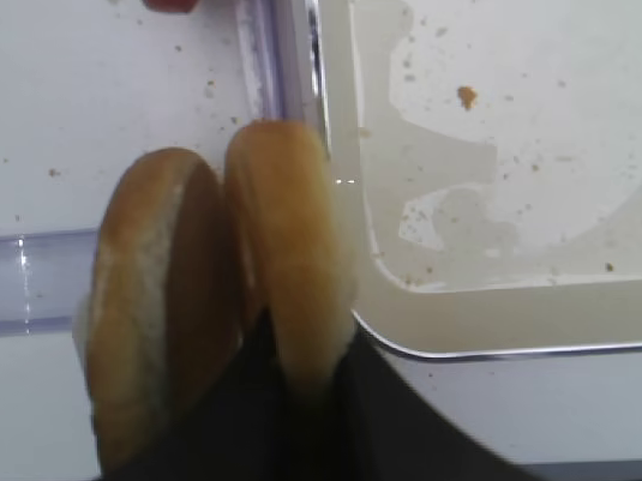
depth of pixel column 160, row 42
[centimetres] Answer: 17.0 centimetres
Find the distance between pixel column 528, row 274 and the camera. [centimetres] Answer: 18.8 centimetres
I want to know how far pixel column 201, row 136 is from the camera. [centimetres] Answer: 17.9 centimetres
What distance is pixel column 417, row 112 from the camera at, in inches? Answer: 6.8 inches
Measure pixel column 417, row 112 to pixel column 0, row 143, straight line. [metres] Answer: 0.129 metres
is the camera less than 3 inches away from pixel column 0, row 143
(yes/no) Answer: no
